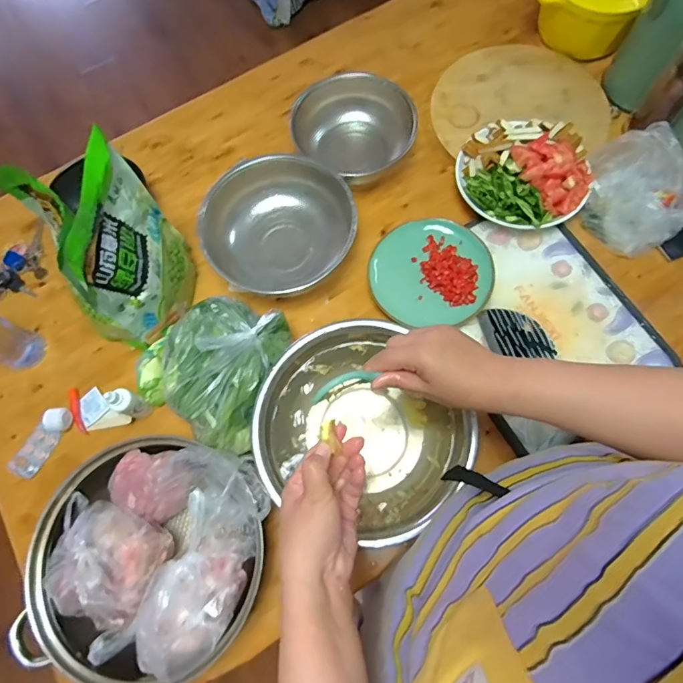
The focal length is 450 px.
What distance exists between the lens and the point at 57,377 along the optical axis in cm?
75.8

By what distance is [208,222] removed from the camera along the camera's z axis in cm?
71.6

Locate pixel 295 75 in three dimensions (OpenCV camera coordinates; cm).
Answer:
(-9.4, -54.5, 92.9)

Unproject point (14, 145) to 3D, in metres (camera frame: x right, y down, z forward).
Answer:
(-1.276, -0.765, 1.765)

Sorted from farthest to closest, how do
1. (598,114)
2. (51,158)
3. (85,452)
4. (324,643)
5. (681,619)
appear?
1. (51,158)
2. (598,114)
3. (85,452)
4. (324,643)
5. (681,619)

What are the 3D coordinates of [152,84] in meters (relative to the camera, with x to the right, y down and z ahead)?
(-0.790, -1.071, 1.885)

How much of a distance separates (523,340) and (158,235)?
0.578 meters

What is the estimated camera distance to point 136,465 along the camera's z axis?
0.619m

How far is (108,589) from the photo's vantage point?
1.804 ft

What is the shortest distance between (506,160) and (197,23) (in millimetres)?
1751

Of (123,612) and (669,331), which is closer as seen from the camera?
(123,612)

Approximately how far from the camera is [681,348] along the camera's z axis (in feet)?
2.318

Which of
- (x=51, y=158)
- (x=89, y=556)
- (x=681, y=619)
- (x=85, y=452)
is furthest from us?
(x=51, y=158)

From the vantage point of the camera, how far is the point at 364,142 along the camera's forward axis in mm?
843

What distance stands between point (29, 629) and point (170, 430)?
0.288m

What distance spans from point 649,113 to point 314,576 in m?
0.896

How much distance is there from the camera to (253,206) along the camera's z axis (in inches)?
31.01

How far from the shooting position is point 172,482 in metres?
0.600

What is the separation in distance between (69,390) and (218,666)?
46.8 cm

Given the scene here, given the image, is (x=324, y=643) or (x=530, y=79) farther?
(x=530, y=79)

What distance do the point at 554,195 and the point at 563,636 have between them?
66.0 centimetres

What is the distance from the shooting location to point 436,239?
75.0cm
